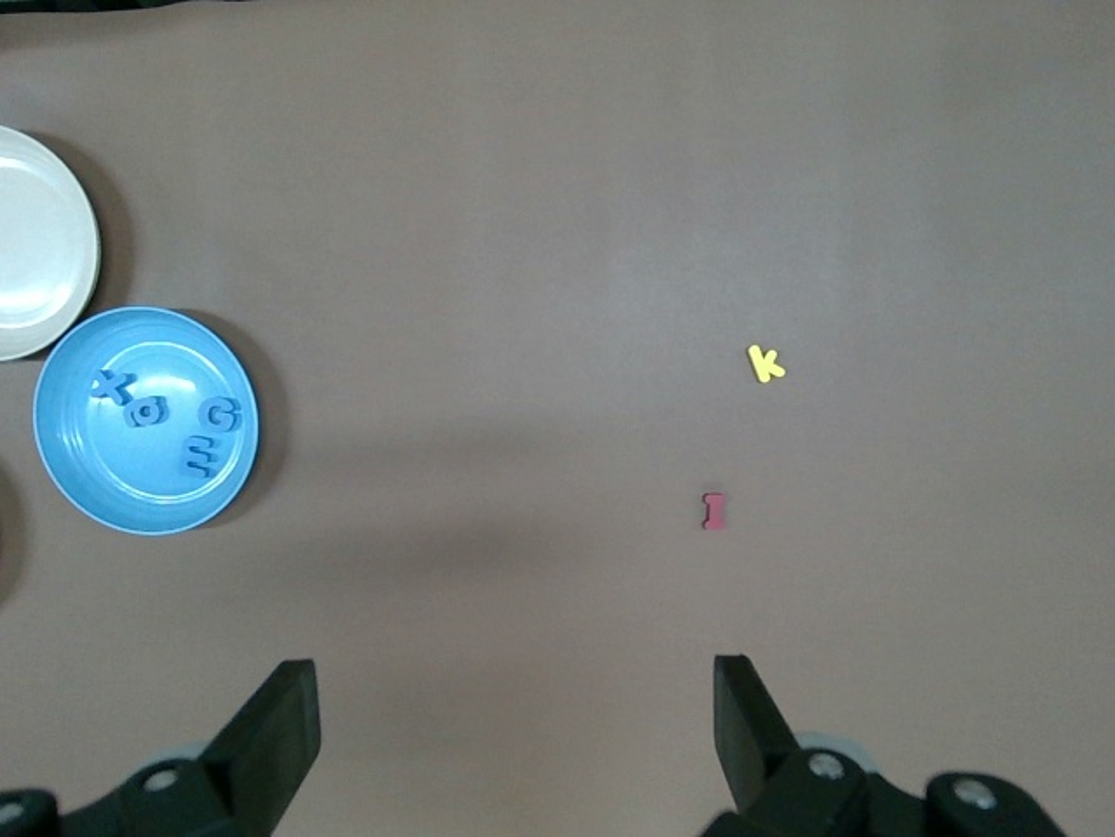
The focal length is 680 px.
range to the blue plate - 59 centimeters
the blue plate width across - 20 centimeters
